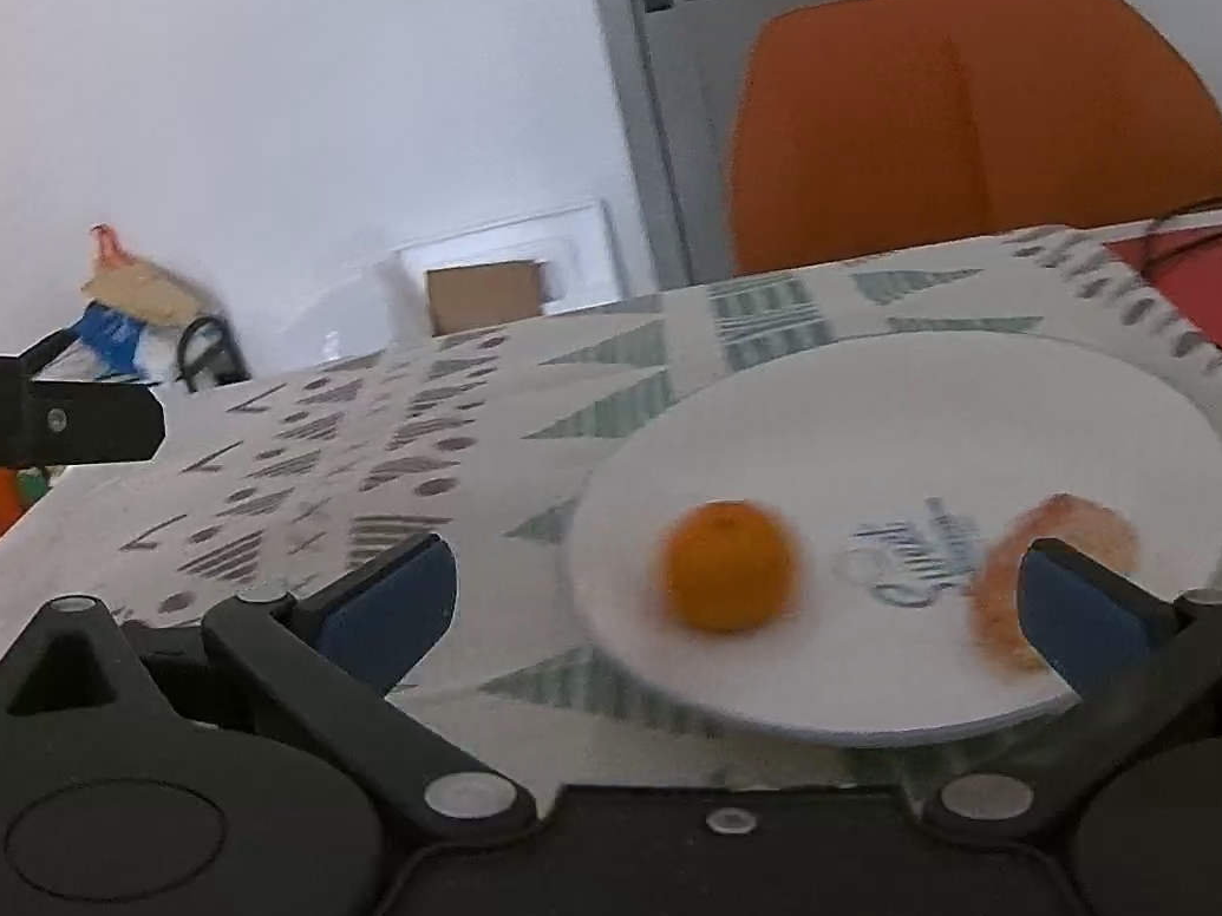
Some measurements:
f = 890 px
> If a sideways scanning beam hits the peeled mandarin at pixel [1102, 528] after the small orange mandarin at pixel [727, 568], is it travelling toward the right or left?
right
> Cutting a strip off one side of this photo to lose the small orange mandarin at pixel [727, 568] but keep the peeled mandarin at pixel [1102, 528], which side should I cut, left or right?
left
